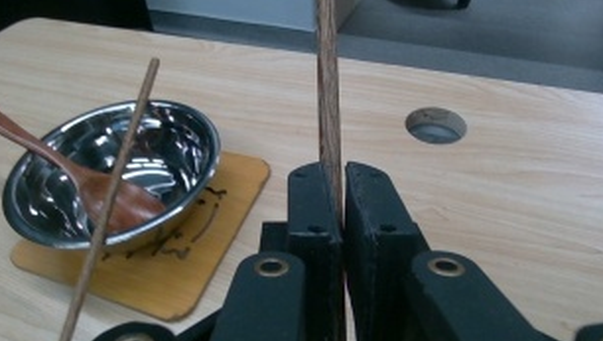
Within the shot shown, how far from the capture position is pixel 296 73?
0.427m

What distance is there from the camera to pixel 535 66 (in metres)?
1.457

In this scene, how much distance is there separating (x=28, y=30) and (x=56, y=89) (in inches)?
6.84

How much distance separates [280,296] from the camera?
0.064 metres

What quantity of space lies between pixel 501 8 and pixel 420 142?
68.05 inches

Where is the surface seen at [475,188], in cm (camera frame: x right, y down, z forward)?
(12.4, 1.3, 30.5)

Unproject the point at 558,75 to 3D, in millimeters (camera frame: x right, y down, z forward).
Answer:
(845, -311, 1404)

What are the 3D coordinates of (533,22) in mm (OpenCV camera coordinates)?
(907, -579, 1674)

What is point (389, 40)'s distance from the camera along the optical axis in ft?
5.366

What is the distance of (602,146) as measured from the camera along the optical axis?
32.8 centimetres

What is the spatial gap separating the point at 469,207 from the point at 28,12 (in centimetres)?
137.6

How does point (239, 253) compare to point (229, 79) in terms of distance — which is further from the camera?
point (229, 79)

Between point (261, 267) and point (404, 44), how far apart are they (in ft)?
5.461

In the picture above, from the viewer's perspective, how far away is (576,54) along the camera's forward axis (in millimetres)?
1497

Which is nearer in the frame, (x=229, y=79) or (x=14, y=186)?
(x=14, y=186)

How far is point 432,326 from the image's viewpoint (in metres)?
0.064

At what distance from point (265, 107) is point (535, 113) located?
0.232 metres

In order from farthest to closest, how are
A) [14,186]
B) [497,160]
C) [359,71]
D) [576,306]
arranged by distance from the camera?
1. [359,71]
2. [497,160]
3. [14,186]
4. [576,306]

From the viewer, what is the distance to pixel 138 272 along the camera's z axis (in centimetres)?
26.5

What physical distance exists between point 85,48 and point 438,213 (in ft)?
1.428

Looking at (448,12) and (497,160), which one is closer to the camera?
(497,160)

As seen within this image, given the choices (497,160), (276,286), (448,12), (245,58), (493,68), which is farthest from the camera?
(448,12)

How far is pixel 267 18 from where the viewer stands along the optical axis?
1650 mm
